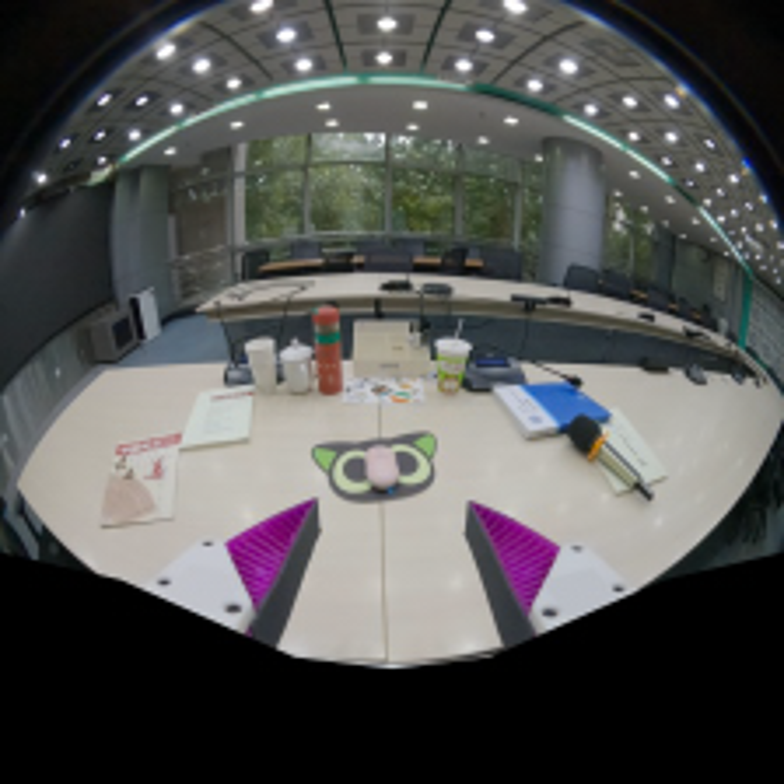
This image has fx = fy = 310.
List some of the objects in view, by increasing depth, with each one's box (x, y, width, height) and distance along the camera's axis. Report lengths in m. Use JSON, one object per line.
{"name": "pink computer mouse", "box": [364, 444, 35, 46], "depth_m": 0.532}
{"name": "black microphone", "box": [567, 413, 87, 87], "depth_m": 0.559}
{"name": "cat face mat", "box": [312, 430, 126, 74], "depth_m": 0.578}
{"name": "red bottle", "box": [312, 304, 31, 92], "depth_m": 0.699}
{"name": "white paper cup", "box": [245, 340, 31, 56], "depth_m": 0.722}
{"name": "white lidded mug", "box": [280, 340, 32, 56], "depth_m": 0.733}
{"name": "green white cup", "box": [434, 340, 38, 56], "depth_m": 0.736}
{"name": "sticker sheet", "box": [343, 378, 81, 28], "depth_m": 0.815}
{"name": "black microphone", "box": [214, 301, 38, 84], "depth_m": 0.840}
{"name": "black microphone", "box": [511, 294, 59, 18], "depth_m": 1.819}

